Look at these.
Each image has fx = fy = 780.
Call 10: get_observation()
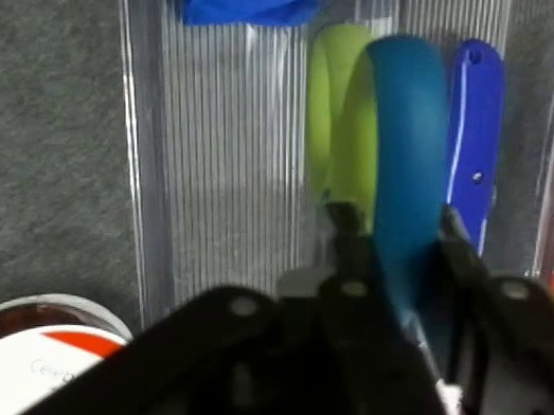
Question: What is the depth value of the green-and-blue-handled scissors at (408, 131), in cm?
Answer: 14.7

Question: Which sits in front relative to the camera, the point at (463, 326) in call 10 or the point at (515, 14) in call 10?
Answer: point at (463, 326) in call 10

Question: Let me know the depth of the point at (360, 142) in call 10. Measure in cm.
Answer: 16.3

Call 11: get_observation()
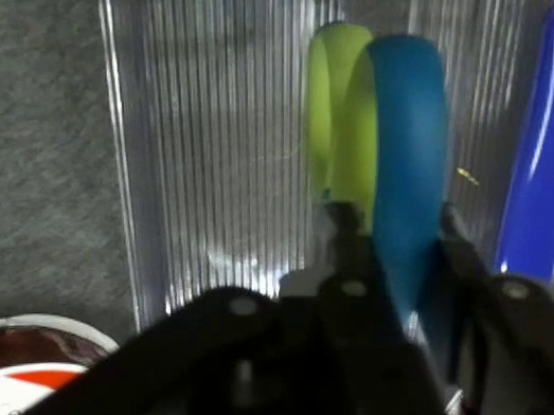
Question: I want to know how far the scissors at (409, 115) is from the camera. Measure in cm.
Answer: 14.6

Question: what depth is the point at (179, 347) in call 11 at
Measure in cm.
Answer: 11.0

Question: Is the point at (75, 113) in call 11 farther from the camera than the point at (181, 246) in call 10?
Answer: Nope.

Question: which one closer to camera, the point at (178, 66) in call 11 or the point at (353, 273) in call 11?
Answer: point at (353, 273) in call 11

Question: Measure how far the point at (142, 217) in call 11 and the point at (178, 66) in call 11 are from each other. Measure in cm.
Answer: 5.4

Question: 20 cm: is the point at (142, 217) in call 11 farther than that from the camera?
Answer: Yep.

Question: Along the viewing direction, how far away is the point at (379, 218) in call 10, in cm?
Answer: 15.3

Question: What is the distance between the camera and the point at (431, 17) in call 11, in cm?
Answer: 25.8

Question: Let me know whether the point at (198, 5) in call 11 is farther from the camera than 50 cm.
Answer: Nope.

